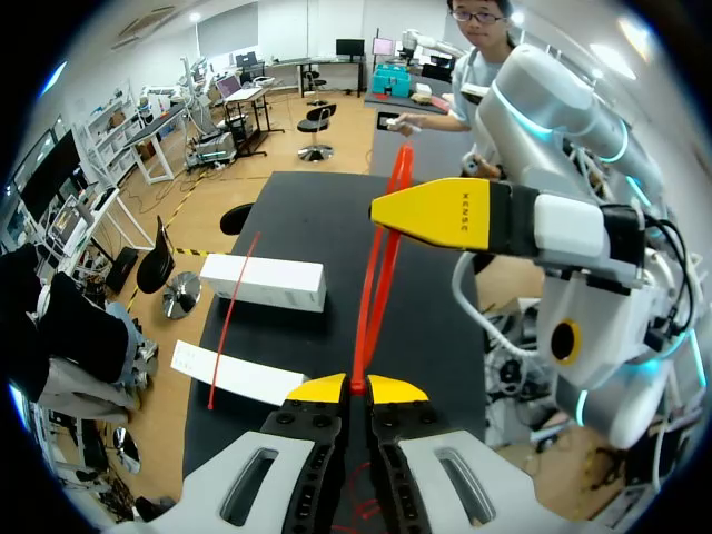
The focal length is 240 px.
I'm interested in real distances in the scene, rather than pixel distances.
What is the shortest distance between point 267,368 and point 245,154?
267.2 cm

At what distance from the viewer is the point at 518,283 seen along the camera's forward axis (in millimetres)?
1550

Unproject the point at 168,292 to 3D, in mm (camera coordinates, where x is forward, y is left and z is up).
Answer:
(1299, 1406, -125)

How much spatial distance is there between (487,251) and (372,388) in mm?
69

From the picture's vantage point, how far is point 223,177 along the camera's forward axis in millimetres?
2044

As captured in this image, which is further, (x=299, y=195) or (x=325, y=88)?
(x=325, y=88)

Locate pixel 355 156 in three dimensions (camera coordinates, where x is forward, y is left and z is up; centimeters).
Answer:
(228.9, 5.9, 126.3)

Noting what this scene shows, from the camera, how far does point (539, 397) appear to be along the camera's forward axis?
0.809 m

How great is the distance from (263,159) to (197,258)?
4.448 feet

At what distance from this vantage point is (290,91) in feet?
11.989

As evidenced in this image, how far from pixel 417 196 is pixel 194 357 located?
0.466 metres

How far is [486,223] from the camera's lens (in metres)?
0.075

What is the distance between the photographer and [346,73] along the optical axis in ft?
10.697

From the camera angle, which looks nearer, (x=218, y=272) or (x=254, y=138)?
(x=218, y=272)

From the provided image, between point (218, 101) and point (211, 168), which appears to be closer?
point (218, 101)

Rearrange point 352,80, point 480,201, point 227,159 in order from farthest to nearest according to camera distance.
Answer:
point 352,80 → point 227,159 → point 480,201

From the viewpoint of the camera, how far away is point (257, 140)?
7.880 ft

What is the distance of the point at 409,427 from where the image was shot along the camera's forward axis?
0.060 meters

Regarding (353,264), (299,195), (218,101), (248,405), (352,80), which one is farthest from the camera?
(352,80)

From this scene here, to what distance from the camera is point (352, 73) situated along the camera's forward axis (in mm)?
3263

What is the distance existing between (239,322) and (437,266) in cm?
53.0

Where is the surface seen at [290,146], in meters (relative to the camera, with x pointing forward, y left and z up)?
(2.370, 0.815, 1.499)

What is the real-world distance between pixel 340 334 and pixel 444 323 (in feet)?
0.813
